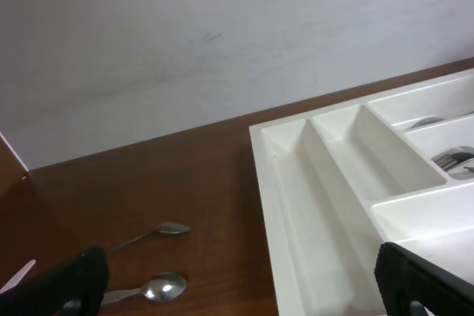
Query: What's the sideways correction so the jaws line up with the spoon at (x=164, y=288)? Give it in millimetres. A rough figure will do. Return JSON. Count left as positive.
Result: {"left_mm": 79}
Query: Please estimate how far the spoon at (x=164, y=288) lies ahead of the gripper tips along its pointing axis. Give it in millimetres. A rough figure will do. Return JSON.
Result: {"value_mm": 127}
Query: What up/down adjustment of the end effector, in its own frame, centers it on the spoon at (x=164, y=288)? Give it in millimetres. A rough figure will do. Return JSON. Positive means up.
Result: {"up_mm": -169}
